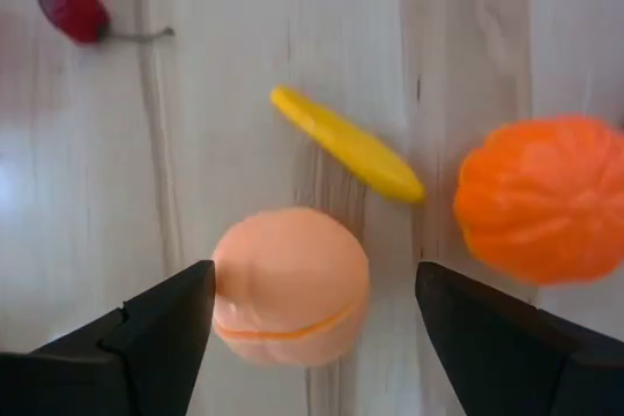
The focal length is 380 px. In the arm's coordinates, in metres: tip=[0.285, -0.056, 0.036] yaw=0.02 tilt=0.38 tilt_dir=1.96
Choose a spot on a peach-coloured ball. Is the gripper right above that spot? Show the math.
Peach-coloured ball: pixel (288, 255)
Spot straight below the gripper: (318, 273)
Error right in the picture ~ -0.010 m
Error up in the picture ~ 0.005 m
Picture right, in the arm's axes = (cos(yaw), sin(yaw)) = (cos(0.02), sin(0.02)) = (1.000, 0.020)
Picture up, in the arm's axes = (-sin(yaw), cos(yaw)) = (-0.020, 1.000)
Move = error right * picture right + error up * picture up = -0.010 * (1.000, 0.020) + 0.005 * (-0.020, 1.000) = (-0.010, 0.005) m
New position = tip + move = (0.285, -0.056) + (-0.010, 0.005) = (0.275, -0.051) m
Length of the move = sqrt((-0.010)**2 + 0.005**2) = 0.011 m
Lined up (within 0.02 m)? 0.011 < 0.02, so yes
